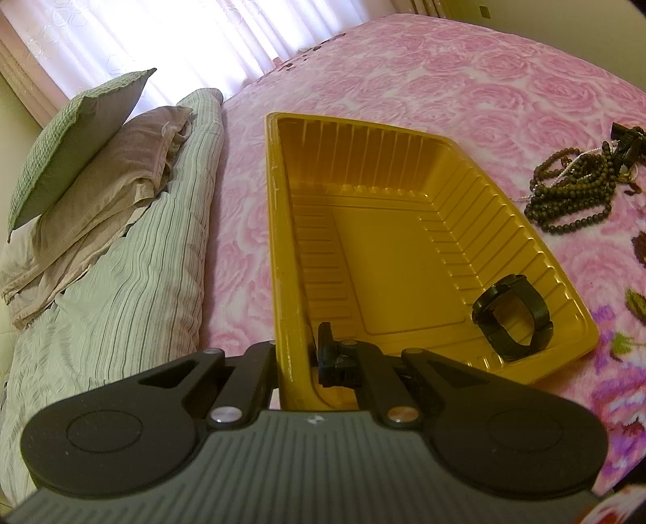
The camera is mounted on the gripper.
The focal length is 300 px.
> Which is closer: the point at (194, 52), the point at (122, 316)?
The point at (122, 316).
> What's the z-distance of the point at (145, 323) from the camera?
11.3 inches.
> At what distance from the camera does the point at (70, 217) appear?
19.5 inches.
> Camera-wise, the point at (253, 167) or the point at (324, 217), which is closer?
The point at (324, 217).
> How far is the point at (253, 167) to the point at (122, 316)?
16.1 inches.
